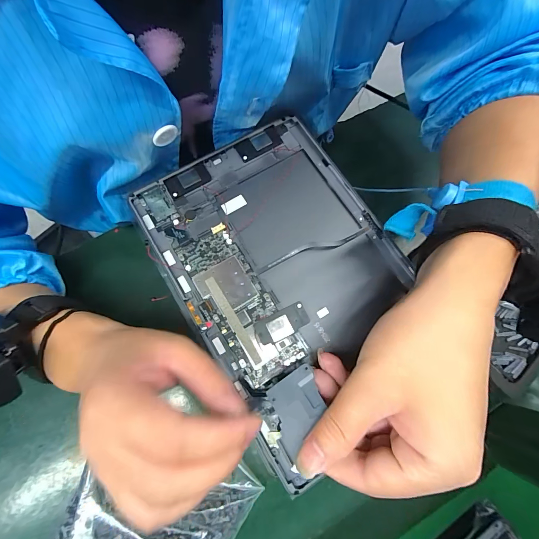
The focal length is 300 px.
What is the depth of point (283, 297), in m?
0.232
